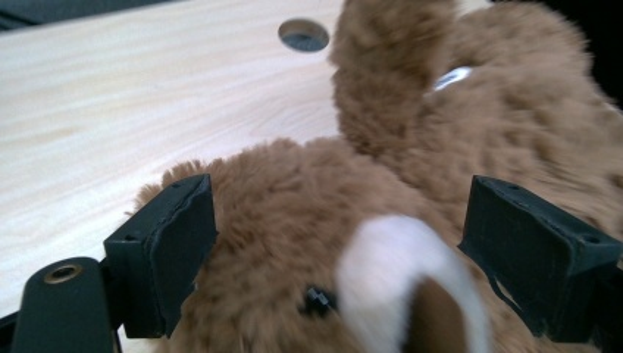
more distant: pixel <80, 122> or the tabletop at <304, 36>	the tabletop at <304, 36>
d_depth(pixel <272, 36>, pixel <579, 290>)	239mm
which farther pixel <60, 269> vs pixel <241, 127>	pixel <241, 127>
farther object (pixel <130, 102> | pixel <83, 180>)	pixel <130, 102>
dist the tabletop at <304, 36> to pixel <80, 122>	209mm
